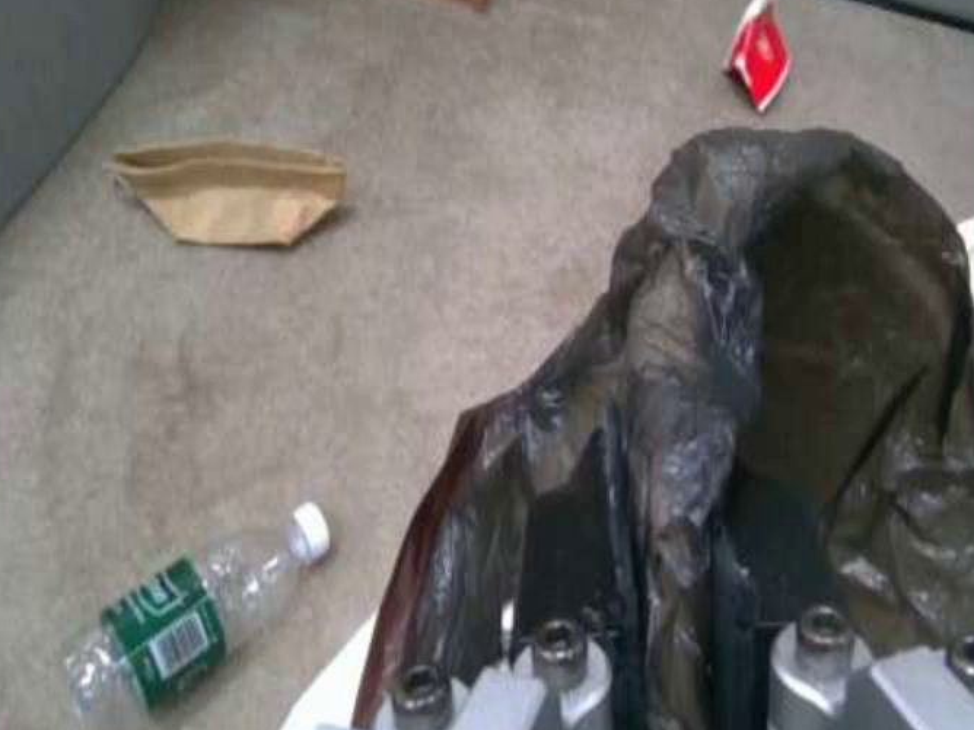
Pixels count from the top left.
The longest measurement of the folded-over brown bag liner located at (x=220, y=191) is around 20.5 cm.
